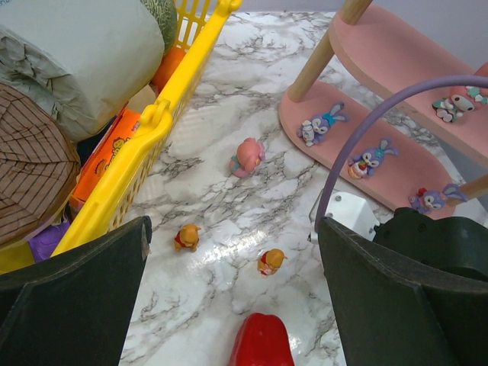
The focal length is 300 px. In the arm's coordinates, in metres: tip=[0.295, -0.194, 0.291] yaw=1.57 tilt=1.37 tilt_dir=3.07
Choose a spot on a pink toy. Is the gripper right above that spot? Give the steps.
Pink toy: pixel (249, 155)
Where the gripper would land: (174, 297)
Error right in the image ≈ 0.083 m
Error up in the image ≈ 0.192 m
Image right, in the arm's axes = (cos(yaw), sin(yaw)) = (cos(1.57), sin(1.57)) = (0.001, 1.000)
Image up, in the arm's axes = (-sin(yaw), cos(yaw)) = (-1.000, 0.001)
Move = error right × image right + error up × image up = 0.083 × (0.001, 1.000) + 0.192 × (-1.000, 0.001) = (-0.192, 0.083) m
Goal = tip + move = (0.295, -0.194) + (-0.192, 0.083) = (0.103, -0.111) m
Distance to move = √((-0.192)² + 0.083²) = 0.209 m
Lined up (within 0.02 m)? 0.209 ≥ 0.02, so no
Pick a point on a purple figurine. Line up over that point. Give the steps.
Purple figurine: pixel (363, 164)
Where the gripper would land: (174, 297)
Error right in the image ≈ 0.282 m
Error up in the image ≈ 0.212 m
Image right, in the arm's axes = (cos(yaw), sin(yaw)) = (cos(1.57), sin(1.57)) = (0.001, 1.000)
Image up, in the arm's axes = (-sin(yaw), cos(yaw)) = (-1.000, 0.001)
Move = error right × image right + error up × image up = 0.282 × (0.001, 1.000) + 0.212 × (-1.000, 0.001) = (-0.212, 0.282) m
Goal = tip + move = (0.295, -0.194) + (-0.212, 0.282) = (0.083, 0.088) m
Distance to move = √((-0.212)² + 0.282²) = 0.353 m
Already lined up (within 0.02 m)? 0.353 ≥ 0.02, so no
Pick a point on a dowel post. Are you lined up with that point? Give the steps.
Dowel post: pixel (351, 11)
Where the gripper would land: (174, 297)
Error right in the image ≈ 0.175 m
Error up in the image ≈ 0.341 m
Image right, in the arm's axes = (cos(yaw), sin(yaw)) = (cos(1.57), sin(1.57)) = (0.001, 1.000)
Image up, in the arm's axes = (-sin(yaw), cos(yaw)) = (-1.000, 0.001)
Move = error right × image right + error up × image up = 0.175 × (0.001, 1.000) + 0.341 × (-1.000, 0.001) = (-0.341, 0.175) m
Goal = tip + move = (0.295, -0.194) + (-0.341, 0.175) = (-0.046, -0.019) m
Distance to move = √((-0.341)² + 0.175²) = 0.383 m
Lined up (within 0.02 m)? 0.383 ≥ 0.02, so no
